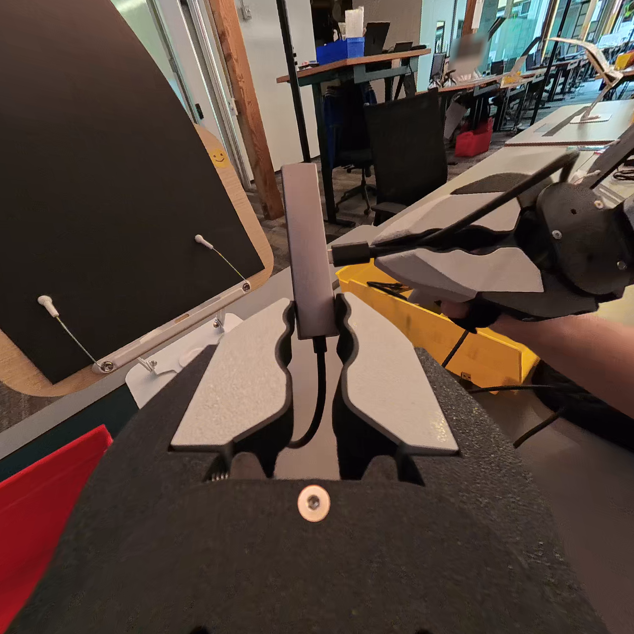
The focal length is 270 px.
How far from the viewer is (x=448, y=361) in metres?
0.353

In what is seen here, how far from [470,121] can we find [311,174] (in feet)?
17.843

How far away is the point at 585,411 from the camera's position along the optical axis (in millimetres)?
306

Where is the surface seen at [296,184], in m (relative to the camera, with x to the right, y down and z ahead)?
(-0.012, -0.079, 0.158)

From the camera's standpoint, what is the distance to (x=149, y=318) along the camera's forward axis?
33.2cm

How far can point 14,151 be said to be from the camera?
26.7 centimetres

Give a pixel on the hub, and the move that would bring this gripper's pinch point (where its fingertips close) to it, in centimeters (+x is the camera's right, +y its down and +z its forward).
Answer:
(308,254), offset (-0.3, -2.6, 0.2)

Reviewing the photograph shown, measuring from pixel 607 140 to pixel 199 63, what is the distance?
4.577 meters

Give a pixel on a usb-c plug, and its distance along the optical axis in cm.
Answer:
(350, 253), 14.9 cm

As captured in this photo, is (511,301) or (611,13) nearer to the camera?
(511,301)

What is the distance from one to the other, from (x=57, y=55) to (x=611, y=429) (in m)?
0.736

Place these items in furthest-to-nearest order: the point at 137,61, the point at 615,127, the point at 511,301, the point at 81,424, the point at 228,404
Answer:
1. the point at 615,127
2. the point at 81,424
3. the point at 137,61
4. the point at 511,301
5. the point at 228,404

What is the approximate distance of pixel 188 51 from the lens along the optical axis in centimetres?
306.0

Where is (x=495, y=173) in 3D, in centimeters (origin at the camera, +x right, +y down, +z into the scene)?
(77.2, -62.0, 114.8)

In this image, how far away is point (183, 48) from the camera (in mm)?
3019

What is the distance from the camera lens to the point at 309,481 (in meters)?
0.053

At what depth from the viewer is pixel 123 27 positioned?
0.330m

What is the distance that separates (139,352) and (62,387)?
0.264 feet

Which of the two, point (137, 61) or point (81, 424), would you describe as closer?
point (137, 61)
